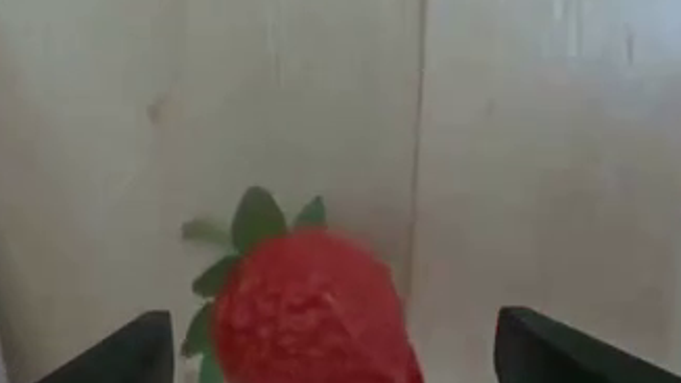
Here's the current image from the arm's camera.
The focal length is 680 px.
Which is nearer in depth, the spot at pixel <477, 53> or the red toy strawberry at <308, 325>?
red toy strawberry at <308, 325>
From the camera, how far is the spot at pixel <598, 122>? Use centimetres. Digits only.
11.8
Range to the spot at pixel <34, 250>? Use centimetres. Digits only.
13.7
